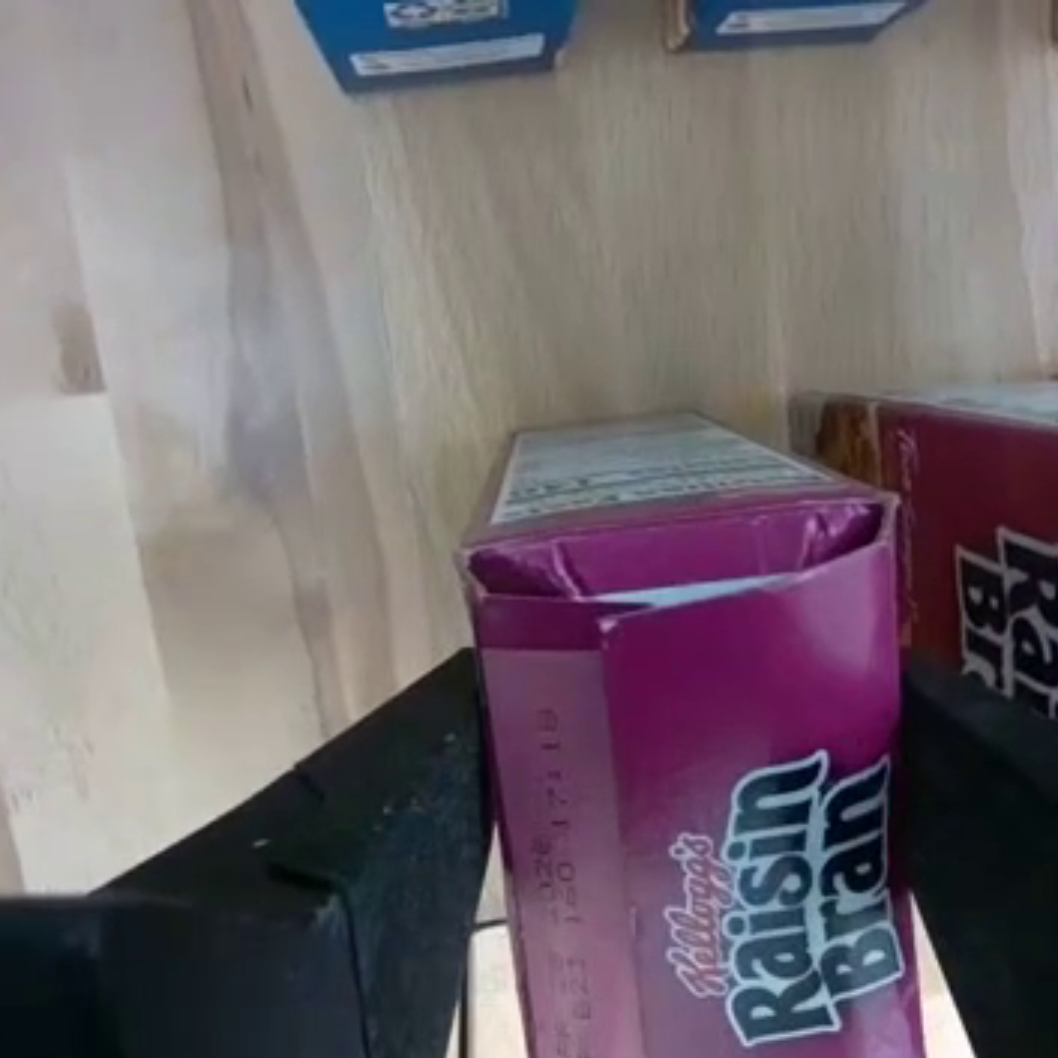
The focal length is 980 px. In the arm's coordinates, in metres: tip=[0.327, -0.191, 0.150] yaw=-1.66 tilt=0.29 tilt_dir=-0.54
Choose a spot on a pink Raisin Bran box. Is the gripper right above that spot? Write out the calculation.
Pink Raisin Bran box: at (678, 564)
Where the gripper would land: (710, 700)
Error right in the picture ≈ -0.008 m
Error up in the picture ≈ 0.017 m
Picture right, in the arm's axes = (cos(yaw), sin(yaw)) = (cos(-1.66), sin(-1.66)) = (-0.089, -0.996)
Picture up, in the arm's axes = (-sin(yaw), cos(yaw)) = (0.996, -0.089)
Move = error right × picture right + error up × picture up = -0.008 × (-0.089, -0.996) + 0.017 × (0.996, -0.089) = (0.018, 0.006) m
New position = tip + move = (0.327, -0.191) + (0.018, 0.006) = (0.345, -0.185) m
Distance to move = √(0.018² + 0.006²) = 0.019 m
Lined up (within 0.02 m)? 0.019 < 0.02, so yes
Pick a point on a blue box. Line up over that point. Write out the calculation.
Blue box: at (481, 49)
Where the gripper would land: (710, 700)
Error right in the picture ≈ -0.025 m
Error up in the picture ≈ 0.094 m
Picture right, in the arm's axes = (cos(yaw), sin(yaw)) = (cos(-1.66), sin(-1.66)) = (-0.089, -0.996)
Picture up, in the arm's axes = (-sin(yaw), cos(yaw)) = (0.996, -0.089)
Move = error right × picture right + error up × picture up = -0.025 × (-0.089, -0.996) + 0.094 × (0.996, -0.089) = (0.096, 0.017) m
New position = tip + move = (0.327, -0.191) + (0.096, 0.017) = (0.423, -0.174) m
Distance to move = √(0.096² + 0.017²) = 0.097 m
Already lined up (within 0.02 m)? 0.097 ≥ 0.02, so no
